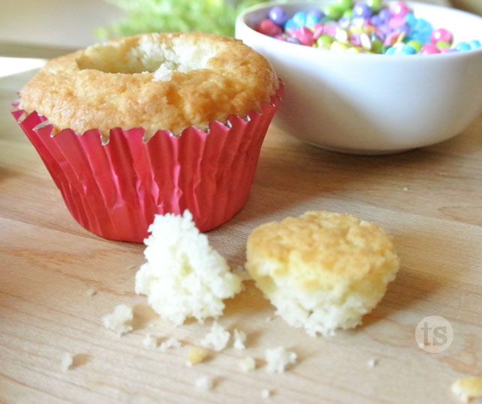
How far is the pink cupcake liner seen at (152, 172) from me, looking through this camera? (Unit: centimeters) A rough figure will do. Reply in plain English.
Looks like 21 cm.
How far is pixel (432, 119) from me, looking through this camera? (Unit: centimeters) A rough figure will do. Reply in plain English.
Looks like 24 cm.
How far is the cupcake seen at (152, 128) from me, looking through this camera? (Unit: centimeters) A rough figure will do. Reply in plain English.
Looks like 20 cm.
